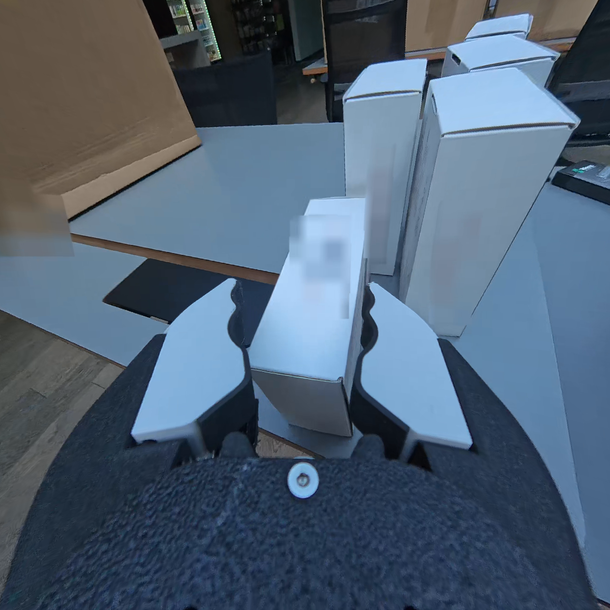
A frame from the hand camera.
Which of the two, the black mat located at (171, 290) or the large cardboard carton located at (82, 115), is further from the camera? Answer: Comparing the black mat located at (171, 290) with the large cardboard carton located at (82, 115), the object at greater depth is the large cardboard carton.
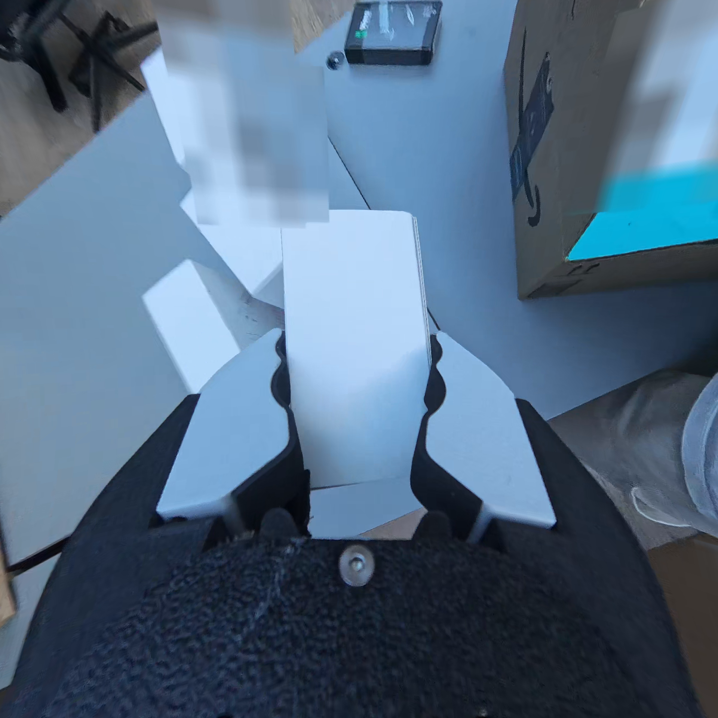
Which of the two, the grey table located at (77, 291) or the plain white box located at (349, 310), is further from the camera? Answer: Comparing the grey table located at (77, 291) with the plain white box located at (349, 310), the object at greater depth is the grey table.
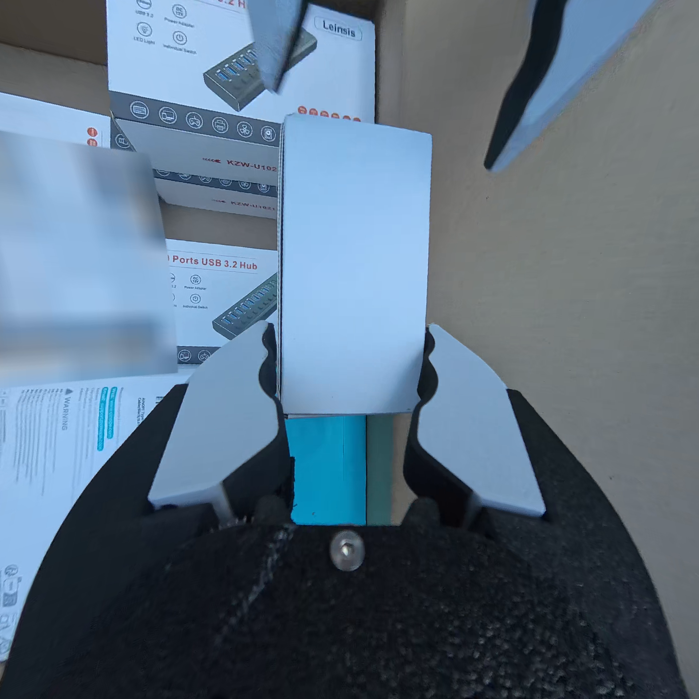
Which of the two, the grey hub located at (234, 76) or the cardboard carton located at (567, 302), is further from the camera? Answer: Comparing the grey hub located at (234, 76) with the cardboard carton located at (567, 302), the object at greater depth is the grey hub.
